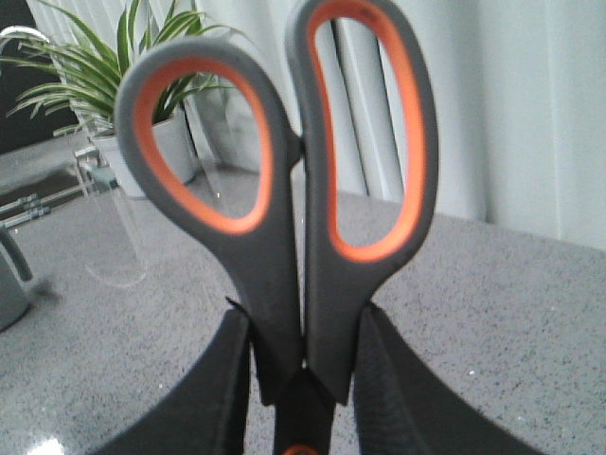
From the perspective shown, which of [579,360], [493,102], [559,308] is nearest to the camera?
[579,360]

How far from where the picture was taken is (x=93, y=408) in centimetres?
38.5

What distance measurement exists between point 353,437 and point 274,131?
10.43 inches

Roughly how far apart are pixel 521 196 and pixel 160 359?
15.88 inches

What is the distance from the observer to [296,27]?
92 millimetres

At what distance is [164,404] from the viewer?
0.075 m

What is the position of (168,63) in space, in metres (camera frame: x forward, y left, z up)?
(0.091, 0.027, 0.030)

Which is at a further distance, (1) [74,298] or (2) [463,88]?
(1) [74,298]

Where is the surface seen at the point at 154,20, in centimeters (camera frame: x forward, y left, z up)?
(94.7, 30.7, 39.9)

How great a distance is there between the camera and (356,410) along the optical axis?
0.107 metres

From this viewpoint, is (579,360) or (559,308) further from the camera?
(559,308)

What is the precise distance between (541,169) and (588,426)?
26.3 cm

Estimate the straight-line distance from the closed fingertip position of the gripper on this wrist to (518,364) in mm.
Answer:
270

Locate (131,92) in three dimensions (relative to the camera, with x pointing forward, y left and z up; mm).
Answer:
(90, 34, 24)

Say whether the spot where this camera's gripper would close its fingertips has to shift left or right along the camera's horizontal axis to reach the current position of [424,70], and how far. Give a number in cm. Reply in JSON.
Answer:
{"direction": "right", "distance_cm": 2.4}

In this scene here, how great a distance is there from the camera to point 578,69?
1.269 ft

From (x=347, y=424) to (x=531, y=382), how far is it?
0.127 m

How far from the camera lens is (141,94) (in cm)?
9.0

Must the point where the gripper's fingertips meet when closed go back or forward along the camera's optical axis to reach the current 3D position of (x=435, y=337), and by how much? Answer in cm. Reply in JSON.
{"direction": "forward", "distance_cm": 25.6}

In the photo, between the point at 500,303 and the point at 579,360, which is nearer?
the point at 579,360

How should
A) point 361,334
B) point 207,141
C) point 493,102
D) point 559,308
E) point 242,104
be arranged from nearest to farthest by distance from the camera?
point 361,334, point 559,308, point 493,102, point 242,104, point 207,141

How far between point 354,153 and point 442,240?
205mm

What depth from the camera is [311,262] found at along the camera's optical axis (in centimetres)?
9.9

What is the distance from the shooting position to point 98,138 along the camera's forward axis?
88.9 cm

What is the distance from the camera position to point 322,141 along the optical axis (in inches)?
3.78

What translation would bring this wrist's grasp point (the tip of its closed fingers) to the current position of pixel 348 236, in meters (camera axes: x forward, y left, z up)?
(0.452, -0.051, 0.009)

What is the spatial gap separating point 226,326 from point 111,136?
848 mm
